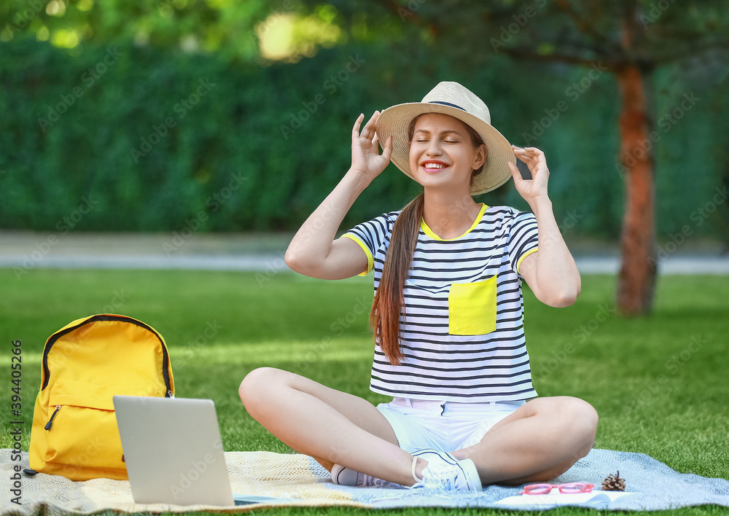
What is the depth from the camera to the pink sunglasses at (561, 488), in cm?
535.9
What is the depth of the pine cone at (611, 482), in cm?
553.1
